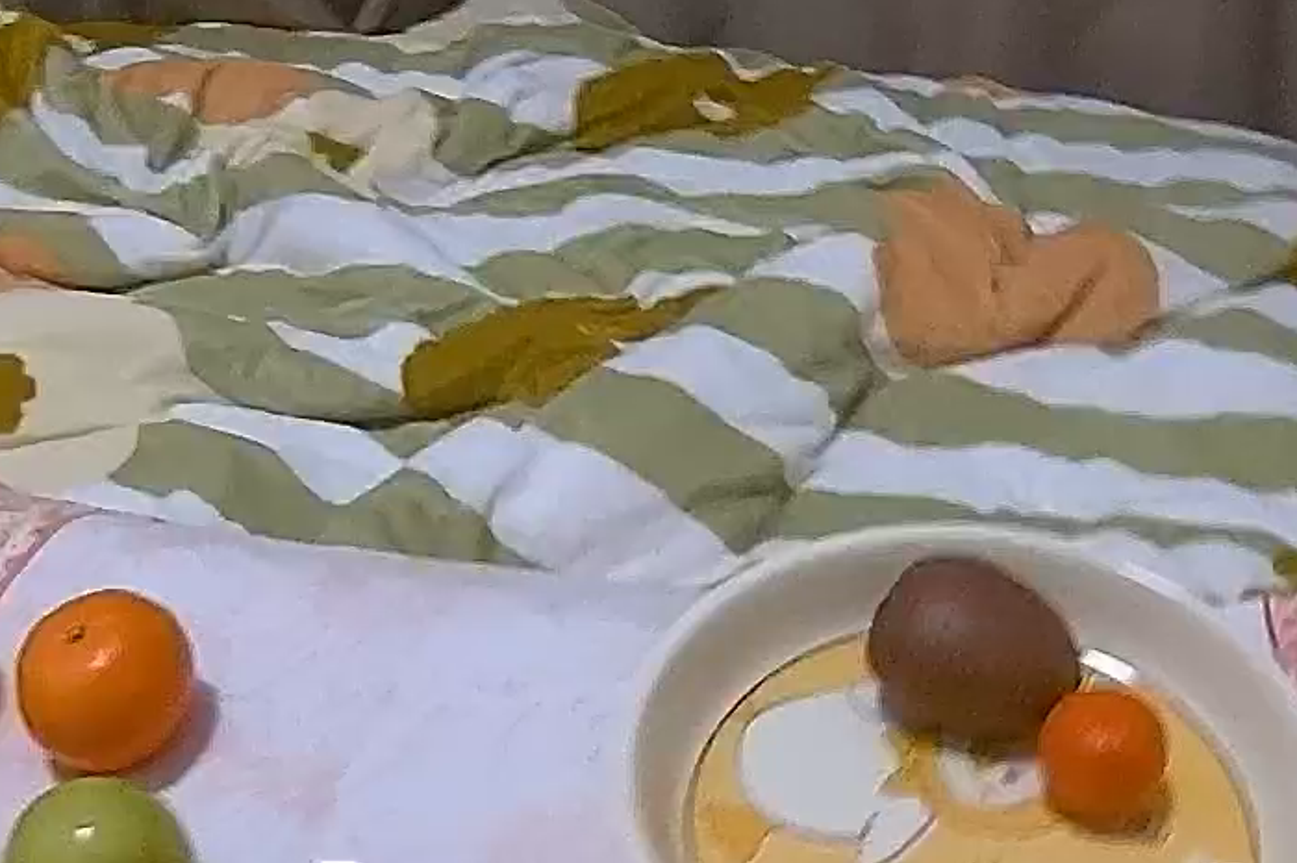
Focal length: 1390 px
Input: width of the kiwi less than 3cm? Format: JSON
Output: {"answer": false}
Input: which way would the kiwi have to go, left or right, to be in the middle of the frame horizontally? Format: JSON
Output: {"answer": "left"}
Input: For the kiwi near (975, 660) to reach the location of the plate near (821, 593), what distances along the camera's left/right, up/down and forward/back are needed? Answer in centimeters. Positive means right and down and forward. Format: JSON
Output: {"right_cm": -4.2, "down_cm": -1.8, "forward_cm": 3.9}
